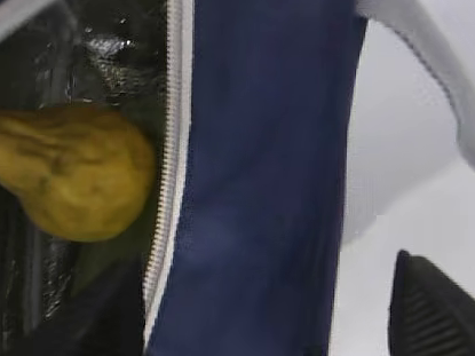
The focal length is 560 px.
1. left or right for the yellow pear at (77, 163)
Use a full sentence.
Measured against the claw, the yellow pear at (77, 163) lies left.
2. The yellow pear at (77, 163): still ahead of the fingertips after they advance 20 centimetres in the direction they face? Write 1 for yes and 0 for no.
0
